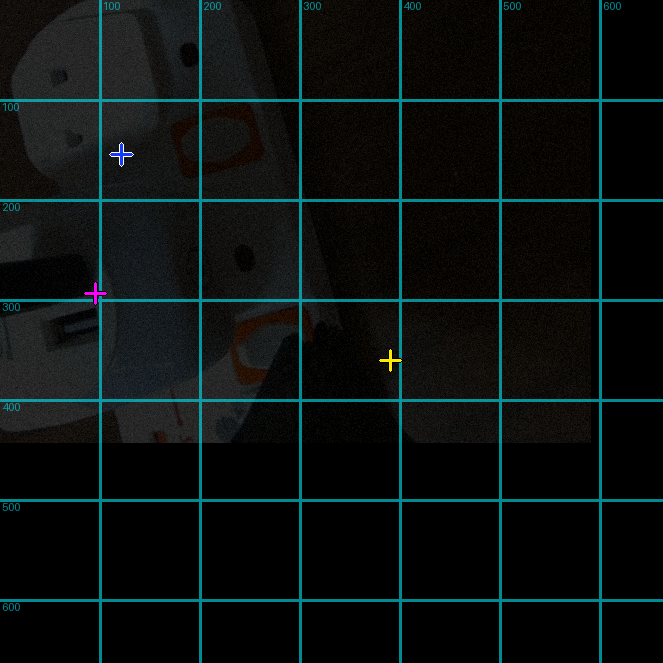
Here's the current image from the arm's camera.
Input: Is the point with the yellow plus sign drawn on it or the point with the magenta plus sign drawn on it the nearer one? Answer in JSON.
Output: {"result": "point with the magenta plus sign drawn on it"}
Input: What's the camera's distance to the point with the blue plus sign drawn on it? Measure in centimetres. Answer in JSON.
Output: {"result_cm": 12.1}
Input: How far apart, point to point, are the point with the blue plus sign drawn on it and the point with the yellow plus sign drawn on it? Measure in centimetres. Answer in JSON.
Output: {"result_cm": 9.3}
